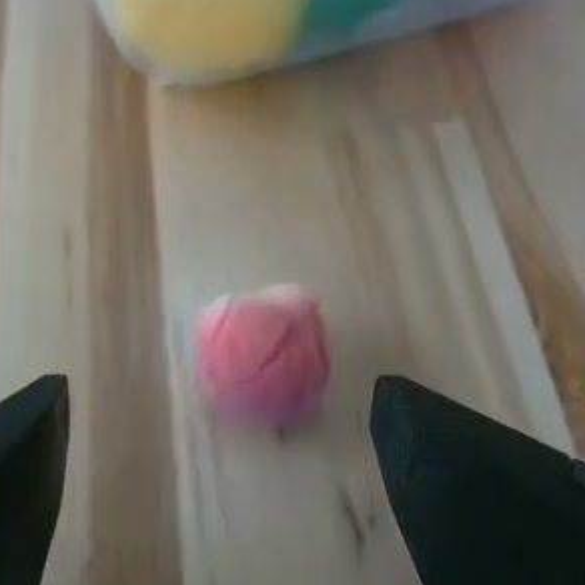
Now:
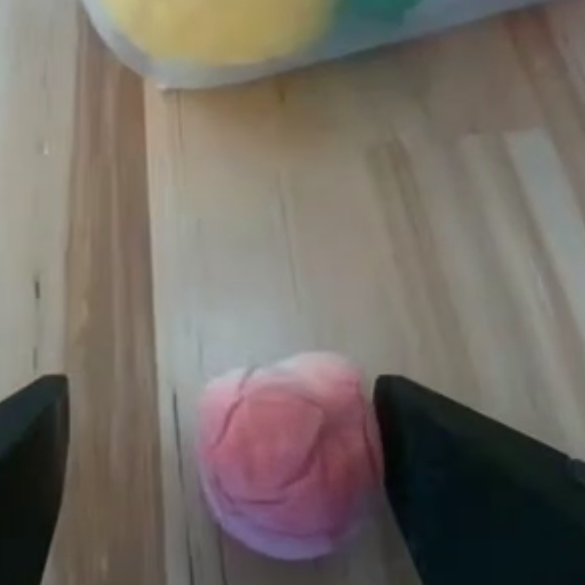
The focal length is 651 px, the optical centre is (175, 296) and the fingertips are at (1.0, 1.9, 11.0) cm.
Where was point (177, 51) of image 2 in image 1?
[176, 56]
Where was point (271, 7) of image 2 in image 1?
[251, 23]
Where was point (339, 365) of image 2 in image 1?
[300, 291]
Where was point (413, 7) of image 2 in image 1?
[363, 22]
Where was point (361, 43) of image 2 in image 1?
[321, 50]
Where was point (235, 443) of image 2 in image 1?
[224, 343]
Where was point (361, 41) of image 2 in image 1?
[321, 49]
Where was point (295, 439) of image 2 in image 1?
[267, 338]
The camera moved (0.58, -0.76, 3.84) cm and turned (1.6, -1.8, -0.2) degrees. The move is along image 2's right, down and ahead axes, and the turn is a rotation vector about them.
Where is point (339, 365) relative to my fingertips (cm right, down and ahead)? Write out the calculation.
In image 1: (300, 291)
Lens distortion: small
Corrected for the turn = (300, 291) rotated by (-1.6, 1.8, 0.2) degrees = (321, 310)
Disparity in y = 310 - 365 = -55 px
Pixels from centre = 310 - 296 = 14 px
Depth = (focal length * move down - pixels from centre * move ahead) / disparity = (651 * (-0.76) - 14 * 3.84) / (-55) = (-494.76 - 53.76) / (-55) = -548.52 / (-55) = 10.0 cm
Right of the camera = (x - centre x) * depth / focal length = (339 - 175) * 10.0 / 651 = 2.5 cm
Down from the camera = (y - centre y) * depth / focal length = (365 - 296) * 10.0 / 651 = 1.1 cm
Offset = (right, down, depth) - fingertips = (2.5, 1.1, 10.0) - (1.0, 1.9, 11.0) = (1.5, -0.8, -1.0) cm
Between the fingers? maybe
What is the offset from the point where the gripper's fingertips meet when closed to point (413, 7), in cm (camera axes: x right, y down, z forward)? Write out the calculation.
In image 1: (363, 22)
Lens distortion: small
Corrected for the turn = (363, 22) rotated by (-1.6, 1.8, 0.2) degrees = (384, 41)
Disparity in y = 41 - 7 = 34 px
Pixels from centre = 41 - 296 = -255 px
Depth = (focal length * move down - pixels from centre * move ahead) / disparity = (651 * (-0.76) - (-255) * 3.84) / 34 = (-494.76 - (-979.2)) / 34 = 484.44 / 34 = 14.2 cm
Right of the camera = (x - centre x) * depth / focal length = (413 - 175) * 14.2 / 651 = 5.2 cm
Down from the camera = (y - centre y) * depth / focal length = (7 - 296) * 14.2 / 651 = -6.3 cm
Offset = (right, down, depth) - fingertips = (5.2, -6.3, 14.2) - (1.0, 1.9, 11.0) = (4.2, -8.2, 3.2) cm
Between the fingers? no
